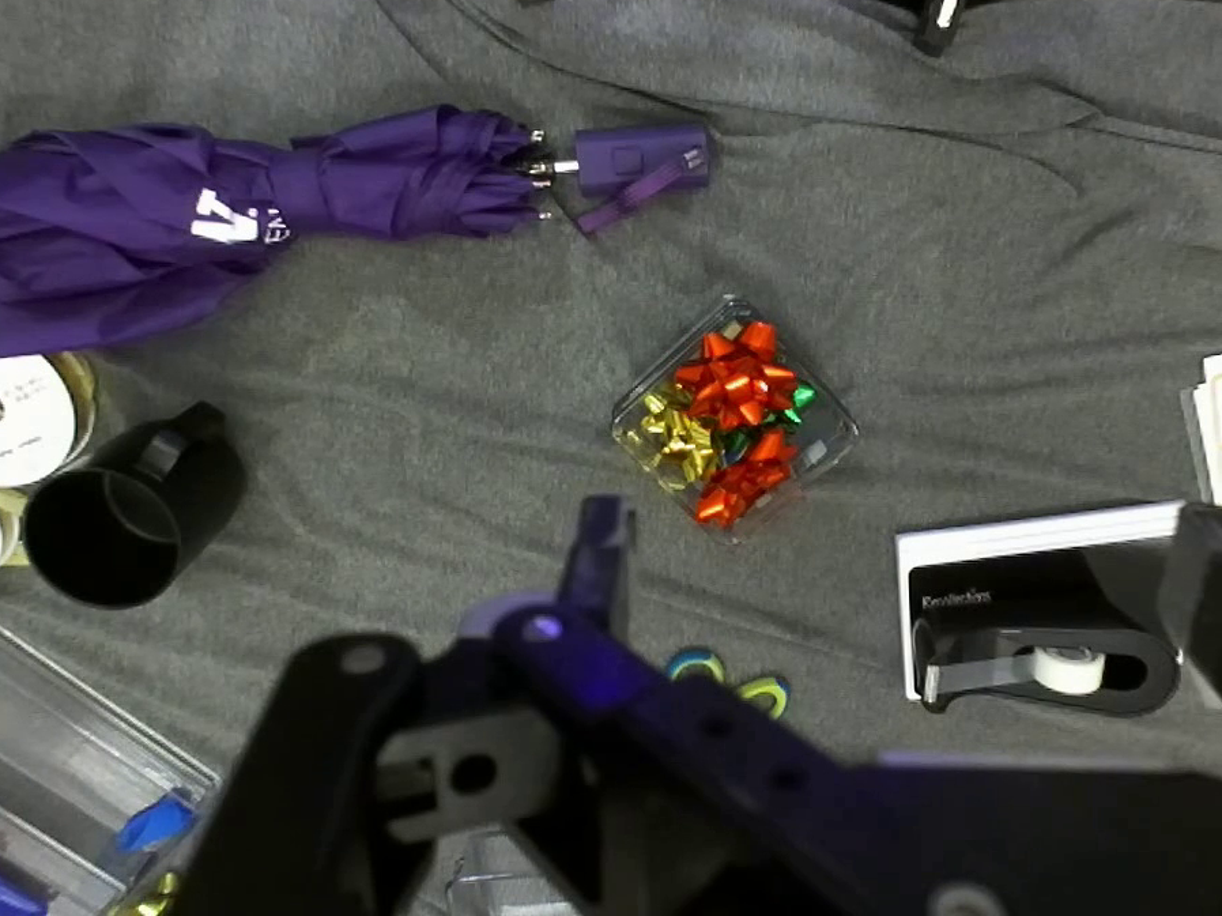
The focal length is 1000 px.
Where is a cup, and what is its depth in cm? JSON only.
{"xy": [123, 516], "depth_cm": 59.7}
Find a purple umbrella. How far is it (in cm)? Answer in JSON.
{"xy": [105, 226], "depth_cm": 50.4}
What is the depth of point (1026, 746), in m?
0.725
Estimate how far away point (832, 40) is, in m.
0.562
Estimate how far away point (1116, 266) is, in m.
0.616
